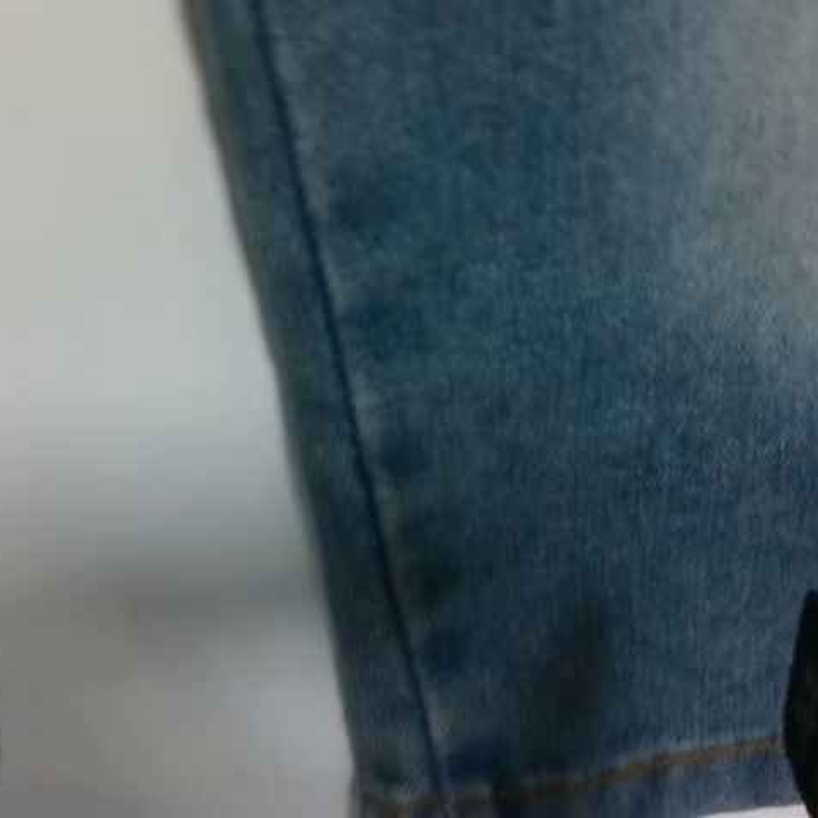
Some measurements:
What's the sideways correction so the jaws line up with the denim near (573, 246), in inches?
From here, 1.2 inches to the right.
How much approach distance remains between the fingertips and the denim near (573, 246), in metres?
Around 0.052 metres to go.
